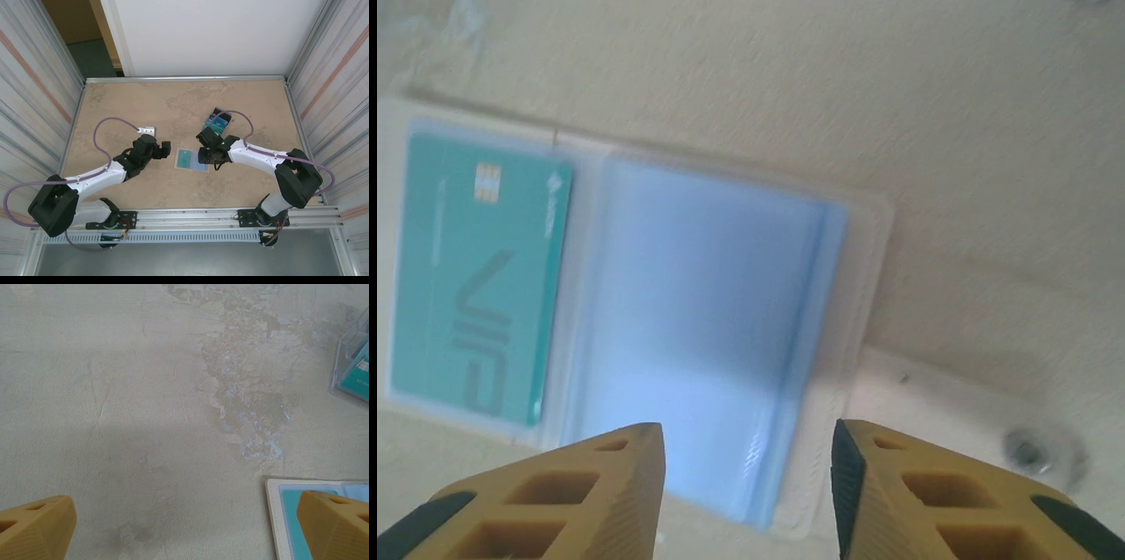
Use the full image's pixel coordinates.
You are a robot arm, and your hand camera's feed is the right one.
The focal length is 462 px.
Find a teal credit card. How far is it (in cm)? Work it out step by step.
Position in the image: (475, 292)
Opposite edges: (456, 409), (491, 145)
Span in pixels = √((491 − 456)² + (409 − 145)²) = 266 px
Actual span ≈ 9.0 cm
Distance from the camera = focal length × actual span / span in pixels = 462 × 9.0 / 266 = 15.6 cm
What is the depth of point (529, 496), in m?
0.069
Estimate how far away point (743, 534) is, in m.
0.147
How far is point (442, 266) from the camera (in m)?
0.151
